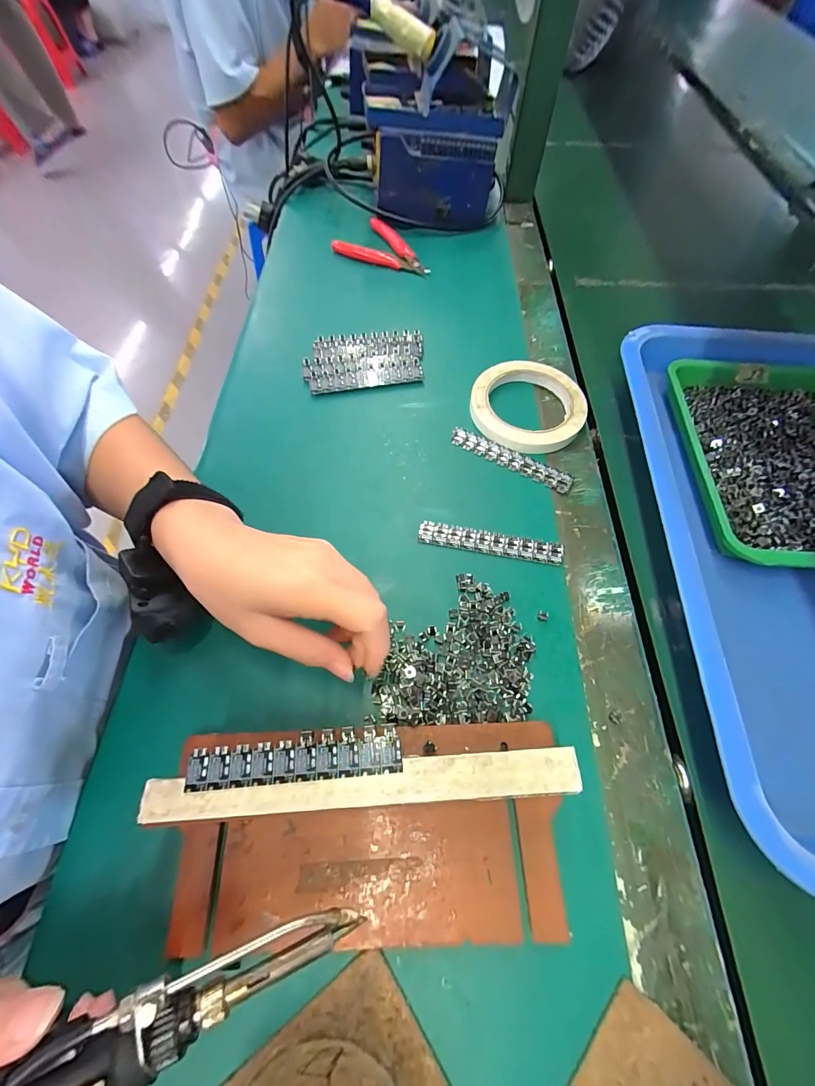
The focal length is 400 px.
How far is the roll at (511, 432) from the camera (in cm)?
37.3
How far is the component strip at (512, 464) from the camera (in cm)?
34.9
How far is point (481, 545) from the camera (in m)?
0.307
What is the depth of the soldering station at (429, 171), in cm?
49.9
